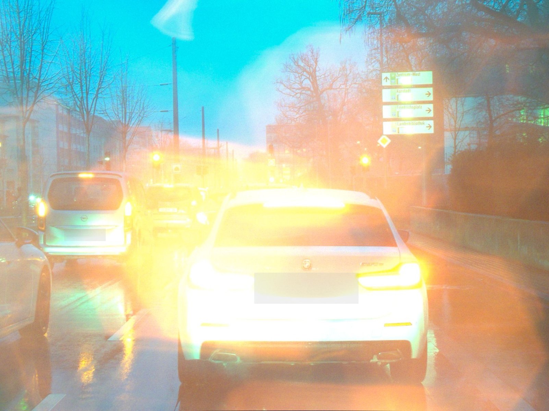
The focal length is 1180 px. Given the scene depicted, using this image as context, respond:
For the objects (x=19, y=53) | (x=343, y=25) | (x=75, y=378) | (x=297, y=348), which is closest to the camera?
(x=297, y=348)

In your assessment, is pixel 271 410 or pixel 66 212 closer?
pixel 271 410

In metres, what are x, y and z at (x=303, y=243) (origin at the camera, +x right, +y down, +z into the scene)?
(0.19, 0.26, 7.88)

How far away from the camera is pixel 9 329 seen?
9.80 metres

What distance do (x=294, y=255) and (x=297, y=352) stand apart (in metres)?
0.64

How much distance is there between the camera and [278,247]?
25.9 feet

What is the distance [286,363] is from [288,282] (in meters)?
0.54

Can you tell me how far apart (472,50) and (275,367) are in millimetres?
33637

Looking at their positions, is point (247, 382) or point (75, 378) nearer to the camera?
point (247, 382)

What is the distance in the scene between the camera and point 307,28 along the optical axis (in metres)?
40.7

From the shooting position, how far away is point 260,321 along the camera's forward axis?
7.86 meters

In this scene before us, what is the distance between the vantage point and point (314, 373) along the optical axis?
7.76m

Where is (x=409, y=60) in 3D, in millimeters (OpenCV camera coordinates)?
(5813, -6214, 50657)

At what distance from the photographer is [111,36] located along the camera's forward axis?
39.0m

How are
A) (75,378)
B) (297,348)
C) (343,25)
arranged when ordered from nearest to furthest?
(297,348) < (75,378) < (343,25)

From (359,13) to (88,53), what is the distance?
30.8ft

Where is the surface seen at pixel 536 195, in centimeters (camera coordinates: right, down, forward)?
(568, -23, 2544)

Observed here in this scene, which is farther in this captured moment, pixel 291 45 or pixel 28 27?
pixel 291 45

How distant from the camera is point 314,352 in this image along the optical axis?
782 cm

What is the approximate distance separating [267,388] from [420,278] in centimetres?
126

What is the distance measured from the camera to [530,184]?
93.1 ft

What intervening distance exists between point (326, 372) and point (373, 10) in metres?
33.8

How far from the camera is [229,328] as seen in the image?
7793 mm
